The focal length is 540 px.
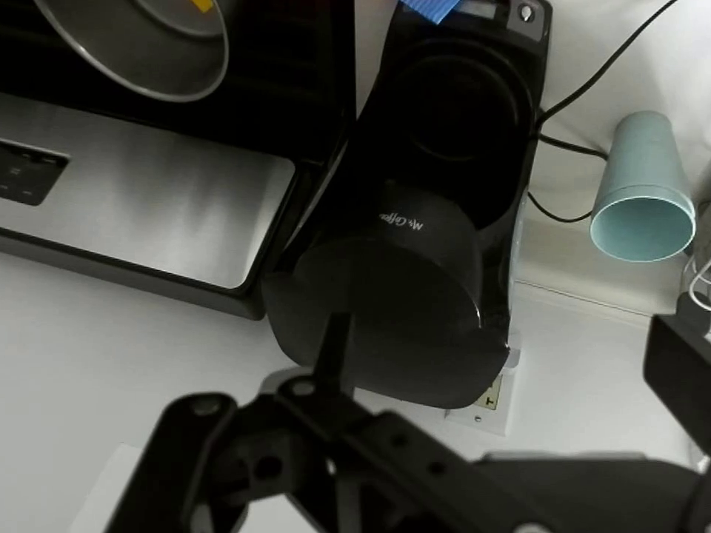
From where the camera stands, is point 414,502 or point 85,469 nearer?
point 414,502

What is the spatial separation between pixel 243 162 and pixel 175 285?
145 millimetres

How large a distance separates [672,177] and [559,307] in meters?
0.247

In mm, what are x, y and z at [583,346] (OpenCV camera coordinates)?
(256, 90, 591)

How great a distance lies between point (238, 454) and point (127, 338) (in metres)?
0.523

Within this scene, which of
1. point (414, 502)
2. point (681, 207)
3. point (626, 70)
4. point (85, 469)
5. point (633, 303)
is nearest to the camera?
point (414, 502)

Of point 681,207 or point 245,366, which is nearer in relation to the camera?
point 681,207

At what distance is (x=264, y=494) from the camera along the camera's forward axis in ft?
0.387

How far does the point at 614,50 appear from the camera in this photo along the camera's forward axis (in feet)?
1.447

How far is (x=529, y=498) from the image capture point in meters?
0.079

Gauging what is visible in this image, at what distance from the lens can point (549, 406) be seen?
0.556m

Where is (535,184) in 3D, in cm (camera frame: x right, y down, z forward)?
(19.3, -8.8, 57.1)

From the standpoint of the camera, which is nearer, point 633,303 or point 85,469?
point 85,469

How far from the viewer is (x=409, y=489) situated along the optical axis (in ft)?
0.263

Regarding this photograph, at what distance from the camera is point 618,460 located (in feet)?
0.307

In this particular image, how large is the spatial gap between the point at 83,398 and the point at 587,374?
518 mm

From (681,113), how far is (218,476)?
51.1 cm

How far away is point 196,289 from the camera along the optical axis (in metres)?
0.500

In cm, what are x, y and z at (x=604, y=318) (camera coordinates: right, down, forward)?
(28.8, 6.1, 60.8)

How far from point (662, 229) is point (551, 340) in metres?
0.200

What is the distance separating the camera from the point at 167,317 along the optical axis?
598 millimetres

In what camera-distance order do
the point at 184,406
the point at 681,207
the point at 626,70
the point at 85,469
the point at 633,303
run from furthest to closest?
1. the point at 633,303
2. the point at 85,469
3. the point at 626,70
4. the point at 681,207
5. the point at 184,406

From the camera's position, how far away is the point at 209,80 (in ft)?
1.560
